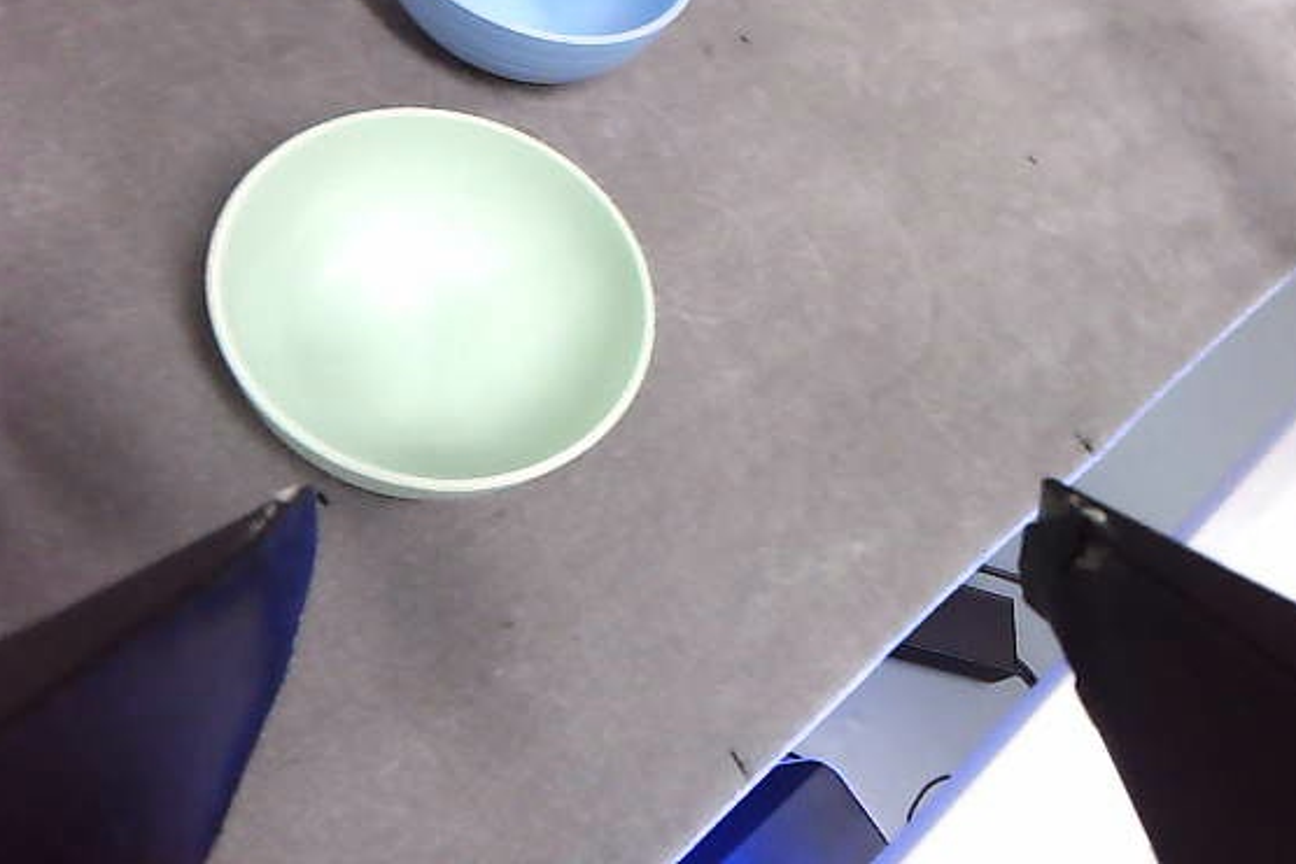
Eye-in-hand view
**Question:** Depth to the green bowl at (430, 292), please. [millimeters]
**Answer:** 378

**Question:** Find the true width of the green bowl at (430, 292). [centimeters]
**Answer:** 13.8

